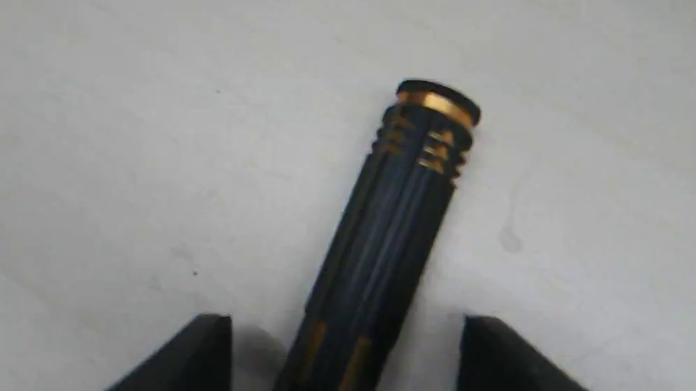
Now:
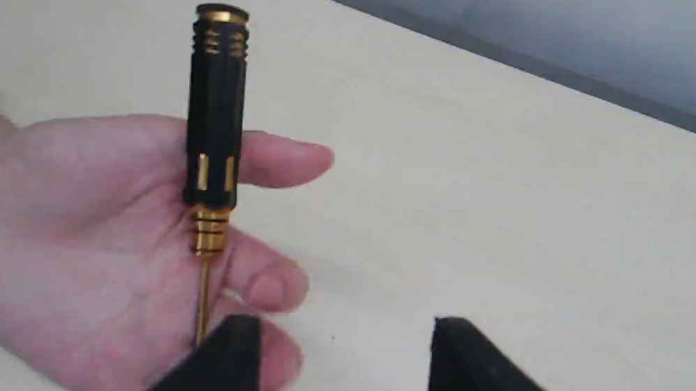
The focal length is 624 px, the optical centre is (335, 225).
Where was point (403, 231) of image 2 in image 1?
out of view
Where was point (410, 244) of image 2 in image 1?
out of view
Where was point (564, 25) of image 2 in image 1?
out of view
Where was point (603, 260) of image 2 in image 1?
out of view
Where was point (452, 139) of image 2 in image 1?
out of view
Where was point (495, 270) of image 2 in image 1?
out of view
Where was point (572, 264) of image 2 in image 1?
out of view
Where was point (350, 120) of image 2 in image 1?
out of view
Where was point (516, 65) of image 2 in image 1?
out of view
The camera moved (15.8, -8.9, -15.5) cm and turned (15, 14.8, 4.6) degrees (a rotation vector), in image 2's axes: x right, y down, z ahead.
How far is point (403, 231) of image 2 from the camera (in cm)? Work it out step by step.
Match in image 1: out of view, so can't triangulate
Depth ≈ 35.9 cm
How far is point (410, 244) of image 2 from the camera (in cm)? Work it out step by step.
Match in image 1: out of view, so can't triangulate
Depth ≈ 35.6 cm
